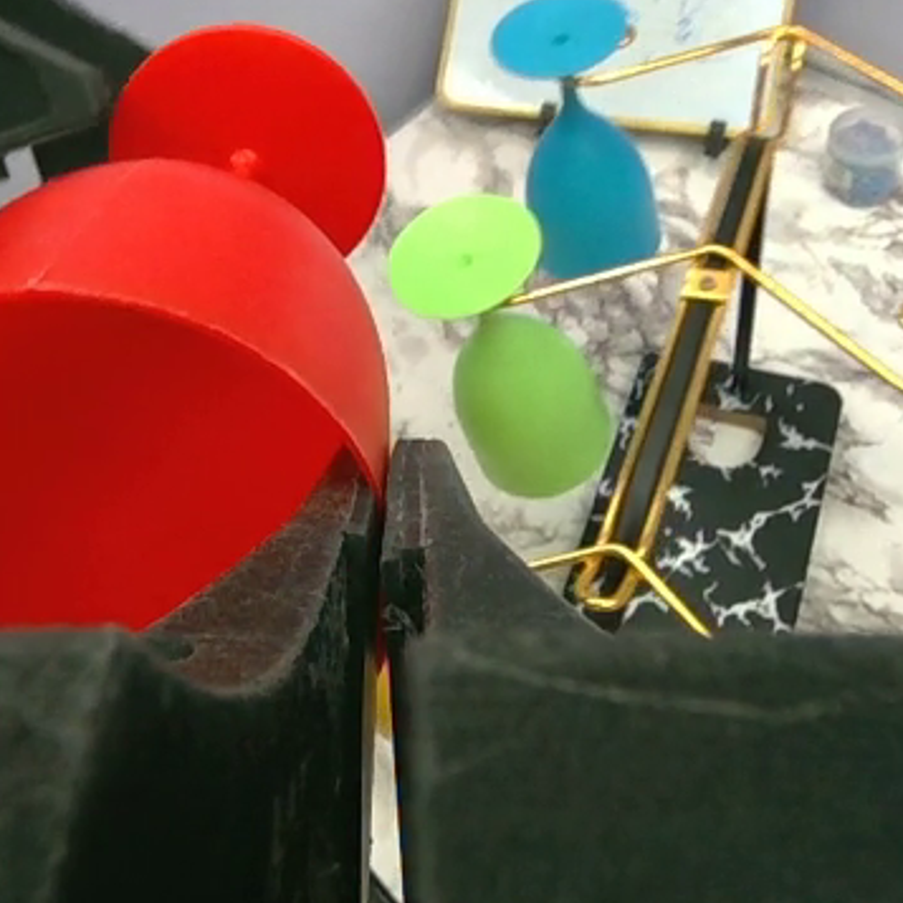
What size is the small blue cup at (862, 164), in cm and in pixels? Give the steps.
True span: about 8.1 cm
Opposite edges: (855, 206), (872, 107)
Span in pixels = sqrt((872 - 855)^2 + (206 - 107)^2) = 100 px
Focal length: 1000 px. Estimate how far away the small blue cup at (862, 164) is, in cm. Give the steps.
Distance from the camera = focal length * true span / span in pixels = 1000 * 8.1 / 100 = 81.0 cm
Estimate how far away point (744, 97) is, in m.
0.828
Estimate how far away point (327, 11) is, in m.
0.873
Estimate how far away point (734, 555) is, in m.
0.624
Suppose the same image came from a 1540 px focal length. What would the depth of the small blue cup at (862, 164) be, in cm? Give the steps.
Distance from the camera = focal length * true span / span in pixels = 1540 * 8.1 / 100 = 124.7 cm
